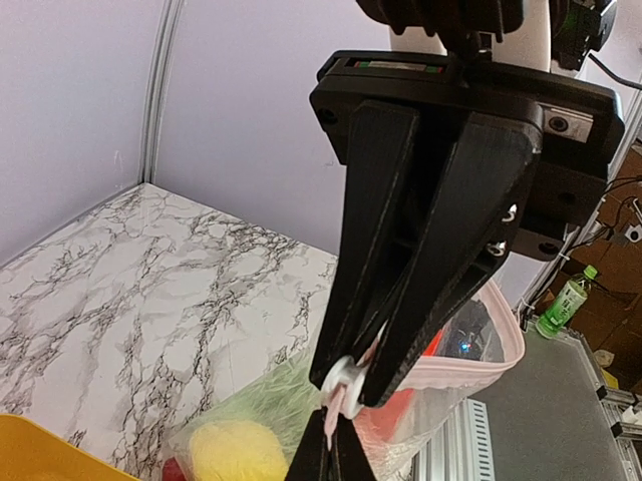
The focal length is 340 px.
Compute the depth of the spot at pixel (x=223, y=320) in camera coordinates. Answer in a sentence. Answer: In camera coordinates, the spot at pixel (x=223, y=320) has a depth of 49 cm.
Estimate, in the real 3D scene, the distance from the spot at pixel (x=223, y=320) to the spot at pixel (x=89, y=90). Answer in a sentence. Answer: Measured point to point, the spot at pixel (x=223, y=320) and the spot at pixel (x=89, y=90) are 51 cm apart.
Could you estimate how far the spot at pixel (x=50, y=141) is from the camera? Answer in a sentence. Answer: Along the camera's viewing axis, the spot at pixel (x=50, y=141) is 45 cm out.
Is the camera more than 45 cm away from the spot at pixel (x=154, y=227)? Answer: Yes.
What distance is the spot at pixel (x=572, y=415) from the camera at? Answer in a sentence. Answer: The spot at pixel (x=572, y=415) lies at roughly 50 cm from the camera.
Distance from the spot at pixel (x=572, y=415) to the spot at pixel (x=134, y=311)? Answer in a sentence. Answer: The estimated distance from the spot at pixel (x=572, y=415) to the spot at pixel (x=134, y=311) is 82 cm.
